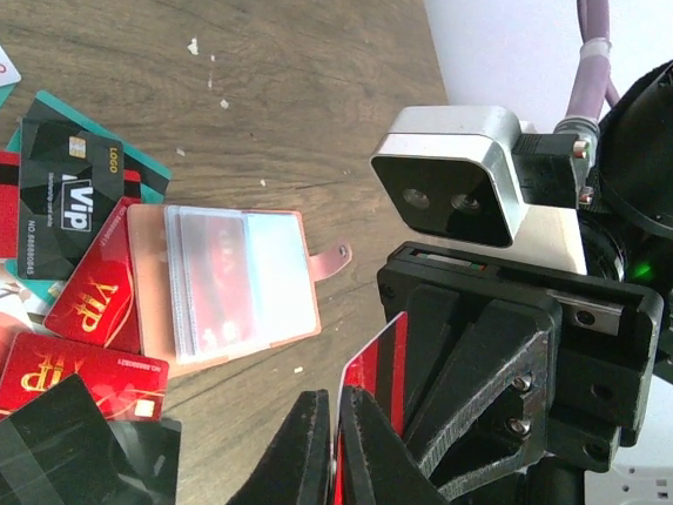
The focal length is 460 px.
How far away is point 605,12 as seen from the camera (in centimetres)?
15.5

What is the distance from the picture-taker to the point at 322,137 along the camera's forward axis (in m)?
0.45

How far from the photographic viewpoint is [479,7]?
739 mm

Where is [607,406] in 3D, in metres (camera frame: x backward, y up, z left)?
(-0.160, -0.054, -0.095)

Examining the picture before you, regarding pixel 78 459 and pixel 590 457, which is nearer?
pixel 590 457

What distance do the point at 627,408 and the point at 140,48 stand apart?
1.077ft

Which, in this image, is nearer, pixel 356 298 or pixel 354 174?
pixel 356 298

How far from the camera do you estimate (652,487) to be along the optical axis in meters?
0.41

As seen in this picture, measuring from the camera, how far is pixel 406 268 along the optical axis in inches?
7.27

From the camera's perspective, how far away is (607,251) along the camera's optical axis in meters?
0.20

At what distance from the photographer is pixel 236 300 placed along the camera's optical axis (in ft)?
1.01

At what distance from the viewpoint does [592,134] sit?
0.425 ft

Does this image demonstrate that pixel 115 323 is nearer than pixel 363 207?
Yes

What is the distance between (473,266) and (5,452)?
214 millimetres

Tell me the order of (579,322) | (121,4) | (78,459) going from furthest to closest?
(121,4) > (78,459) > (579,322)

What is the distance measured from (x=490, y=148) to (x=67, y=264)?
21.8cm

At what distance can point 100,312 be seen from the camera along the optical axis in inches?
9.70

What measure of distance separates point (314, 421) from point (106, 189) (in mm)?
235

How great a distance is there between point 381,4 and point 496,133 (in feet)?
1.84

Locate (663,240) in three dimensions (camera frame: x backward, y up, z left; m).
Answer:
(-0.217, 0.006, -0.155)

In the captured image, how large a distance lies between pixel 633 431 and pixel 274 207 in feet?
0.93

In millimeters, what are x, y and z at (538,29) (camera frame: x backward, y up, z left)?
(-697, 340, -309)

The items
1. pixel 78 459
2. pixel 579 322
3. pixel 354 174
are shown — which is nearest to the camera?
pixel 579 322
